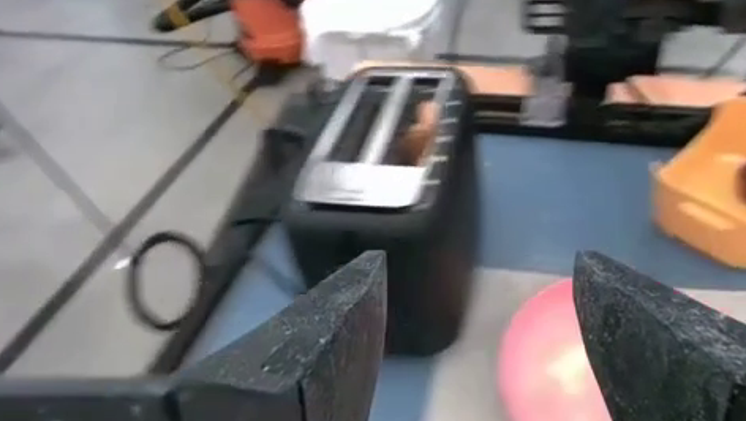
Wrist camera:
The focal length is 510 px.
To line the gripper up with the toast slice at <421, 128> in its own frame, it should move 25 mm left and 42 mm down.
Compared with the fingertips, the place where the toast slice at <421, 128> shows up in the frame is higher.
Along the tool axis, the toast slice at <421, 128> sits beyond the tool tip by 327 mm.
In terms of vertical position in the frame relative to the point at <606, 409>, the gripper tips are further up.
